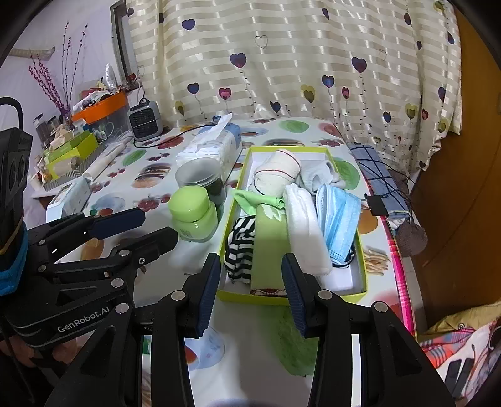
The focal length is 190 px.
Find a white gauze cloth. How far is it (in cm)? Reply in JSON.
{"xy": [307, 240], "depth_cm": 16.6}
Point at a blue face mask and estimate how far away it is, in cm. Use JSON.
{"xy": [338, 208], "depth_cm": 19.5}
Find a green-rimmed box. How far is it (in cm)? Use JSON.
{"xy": [313, 153], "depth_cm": 34.7}
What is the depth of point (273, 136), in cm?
47.0
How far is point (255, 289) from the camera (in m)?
0.166
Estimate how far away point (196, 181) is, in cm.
25.4
